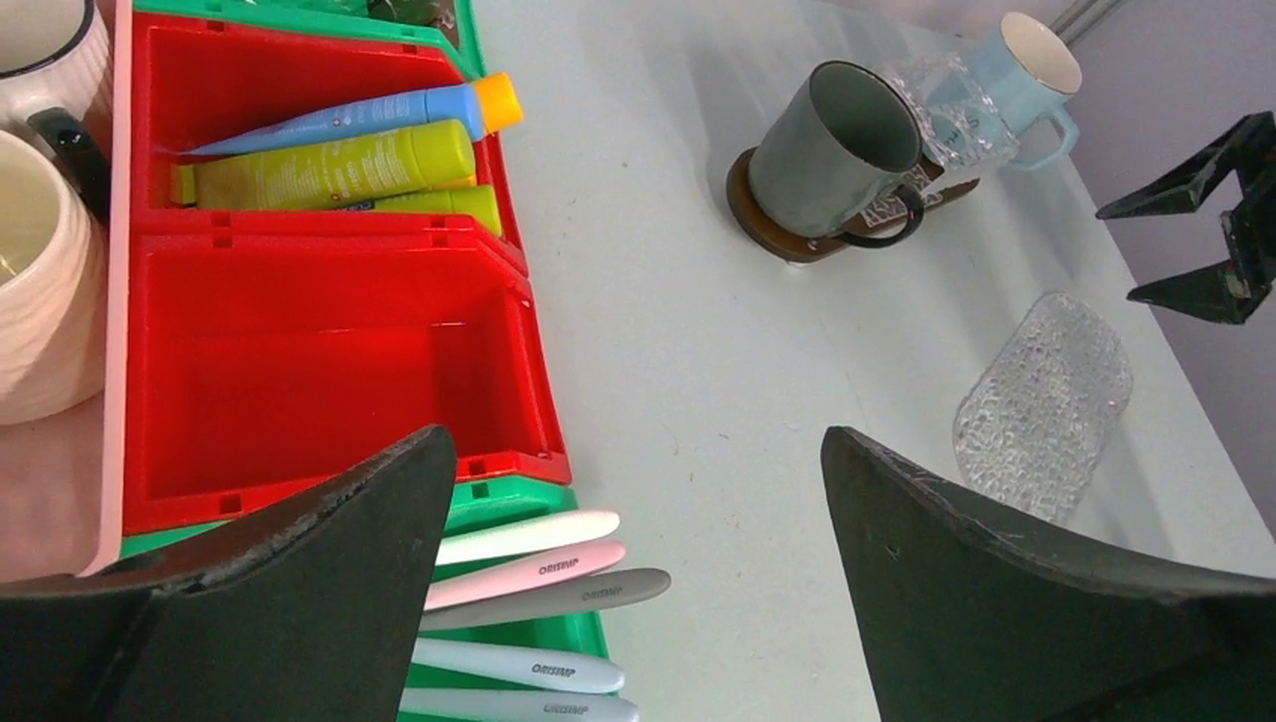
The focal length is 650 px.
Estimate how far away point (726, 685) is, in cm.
35.1
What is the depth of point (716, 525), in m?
0.388
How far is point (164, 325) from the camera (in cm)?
27.1
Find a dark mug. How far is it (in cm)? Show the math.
Location: (835, 157)
Opposite edges: (781, 116), (921, 219)
Span in pixels = sqrt((921 - 781)**2 + (219 - 116)**2) = 174 px
True span ~ 11.4 cm
Depth = focal length * true span / span in pixels = 650 * 11.4 / 174 = 42.6 cm
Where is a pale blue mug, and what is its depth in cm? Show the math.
Location: (1020, 63)
Opposite edges: (979, 44), (1073, 145)
Span in pixels = sqrt((1073 - 979)**2 + (145 - 44)**2) = 138 px
True span ~ 10.7 cm
Depth = focal length * true span / span in pixels = 650 * 10.7 / 138 = 50.4 cm
